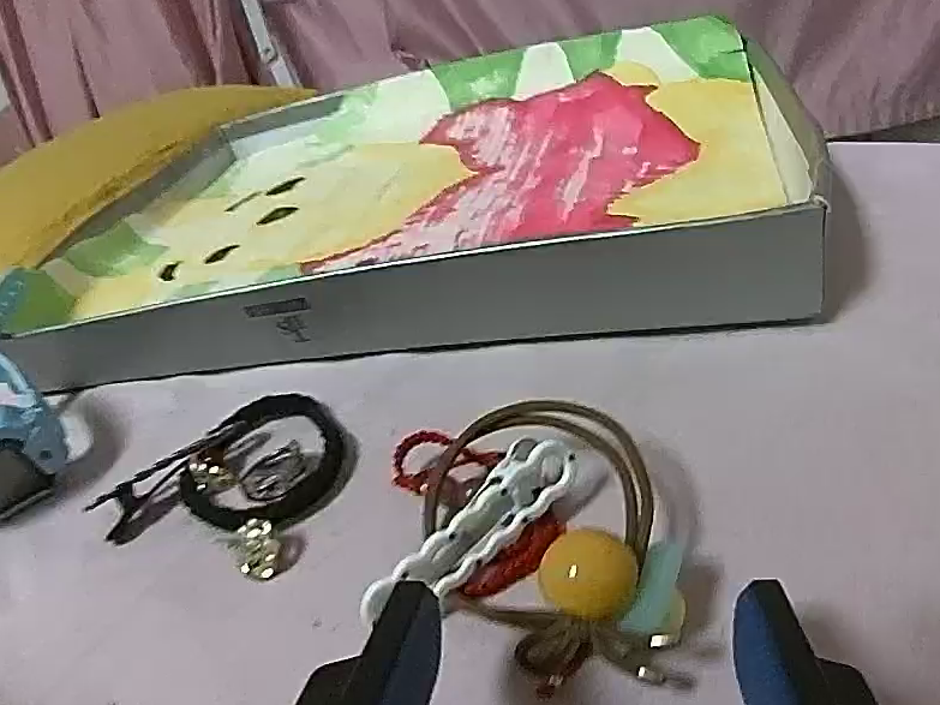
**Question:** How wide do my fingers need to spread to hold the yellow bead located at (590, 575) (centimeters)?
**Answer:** 1.8 cm

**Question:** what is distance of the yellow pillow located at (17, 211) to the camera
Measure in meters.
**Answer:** 0.556 m

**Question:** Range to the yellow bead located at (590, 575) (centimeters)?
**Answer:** 13.0 cm

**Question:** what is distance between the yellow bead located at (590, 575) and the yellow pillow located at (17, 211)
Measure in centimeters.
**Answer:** 73.8 cm

